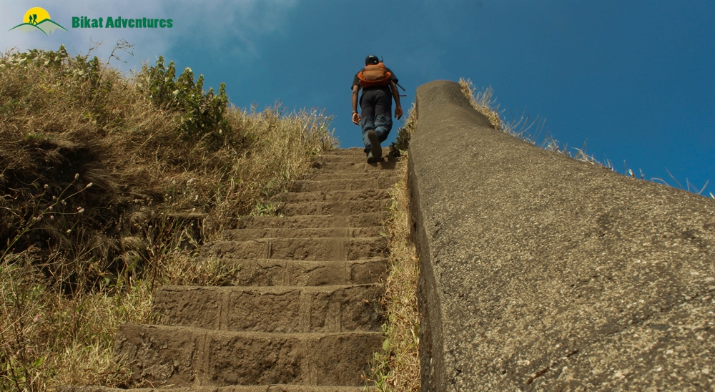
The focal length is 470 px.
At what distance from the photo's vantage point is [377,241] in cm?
409

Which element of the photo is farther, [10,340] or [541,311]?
[10,340]

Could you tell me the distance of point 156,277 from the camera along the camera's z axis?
3.66 meters

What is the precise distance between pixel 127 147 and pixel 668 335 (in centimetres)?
534

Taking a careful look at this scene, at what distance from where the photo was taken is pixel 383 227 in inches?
173

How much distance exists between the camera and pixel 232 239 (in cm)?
464

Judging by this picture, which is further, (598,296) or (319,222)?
(319,222)

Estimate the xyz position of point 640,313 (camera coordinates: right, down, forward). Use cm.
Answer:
(76, 31, 125)

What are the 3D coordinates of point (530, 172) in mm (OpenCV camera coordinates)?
(886, -123, 2393)

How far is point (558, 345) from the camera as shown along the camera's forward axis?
4.23ft

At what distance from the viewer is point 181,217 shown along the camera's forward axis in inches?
182

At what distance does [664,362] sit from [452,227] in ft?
3.70

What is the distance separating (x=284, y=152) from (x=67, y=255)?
3735 mm

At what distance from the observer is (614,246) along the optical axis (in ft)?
5.06

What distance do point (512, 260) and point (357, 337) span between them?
1.34m

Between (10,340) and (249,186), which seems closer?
(10,340)

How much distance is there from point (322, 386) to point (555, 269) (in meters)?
1.46

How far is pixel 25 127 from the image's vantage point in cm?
409

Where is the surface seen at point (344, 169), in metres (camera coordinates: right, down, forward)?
(-0.19, -0.39, 7.05)

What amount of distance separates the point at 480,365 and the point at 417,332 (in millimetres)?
1156

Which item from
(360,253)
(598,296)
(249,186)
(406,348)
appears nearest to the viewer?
(598,296)

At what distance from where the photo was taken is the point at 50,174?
4.06 m

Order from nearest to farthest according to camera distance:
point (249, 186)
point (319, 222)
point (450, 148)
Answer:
point (450, 148) → point (319, 222) → point (249, 186)
